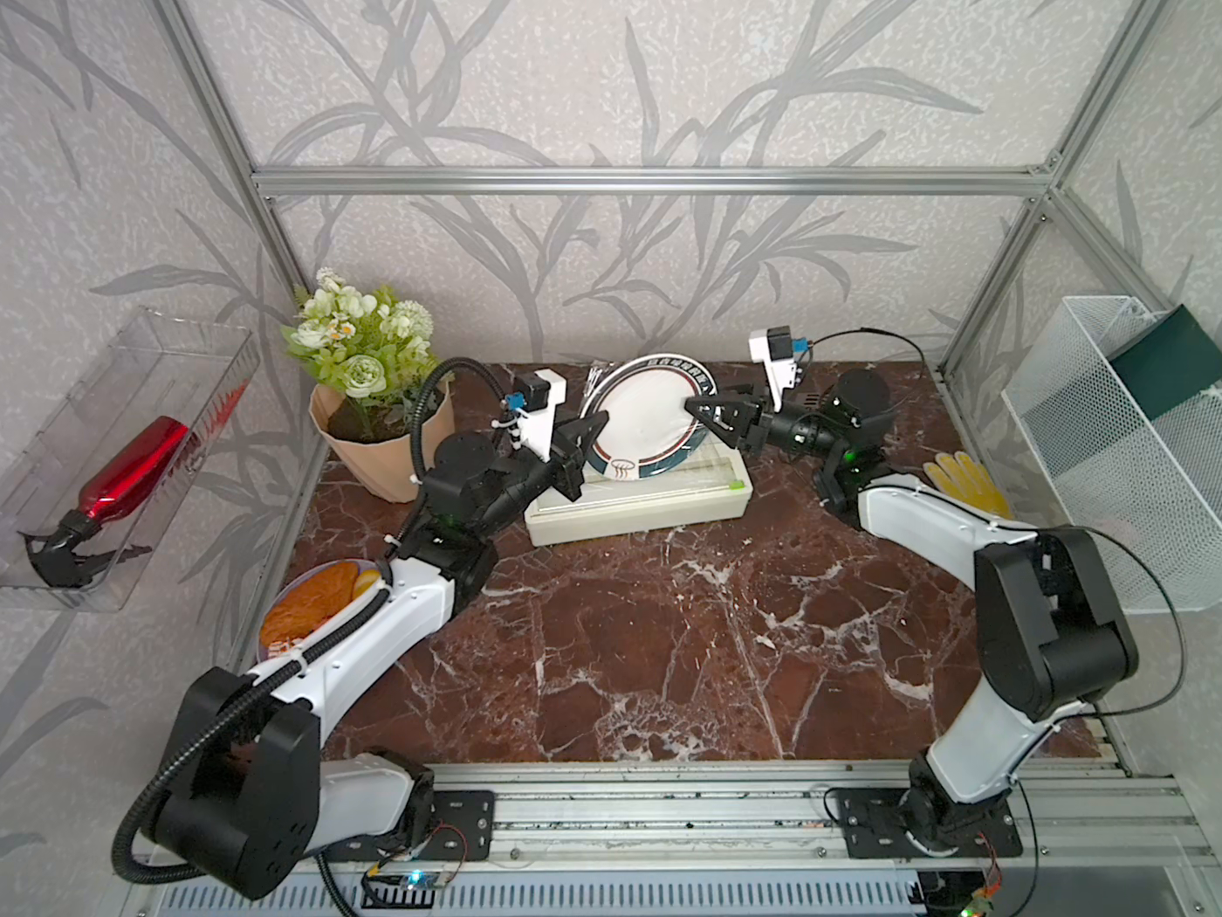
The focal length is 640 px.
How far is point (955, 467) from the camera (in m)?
1.087
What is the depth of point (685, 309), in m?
1.185
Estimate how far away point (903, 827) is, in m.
0.743
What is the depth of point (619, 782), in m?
0.796
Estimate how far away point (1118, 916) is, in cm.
69.8
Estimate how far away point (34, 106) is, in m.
0.630
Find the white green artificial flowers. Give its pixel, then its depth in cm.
(364, 345), 86.9 cm
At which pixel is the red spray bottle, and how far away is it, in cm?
(63, 556), 59.6 cm
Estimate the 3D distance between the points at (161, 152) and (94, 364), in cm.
29.3
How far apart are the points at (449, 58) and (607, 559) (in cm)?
72.9
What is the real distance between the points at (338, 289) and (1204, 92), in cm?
109.0
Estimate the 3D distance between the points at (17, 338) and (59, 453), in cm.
12.1
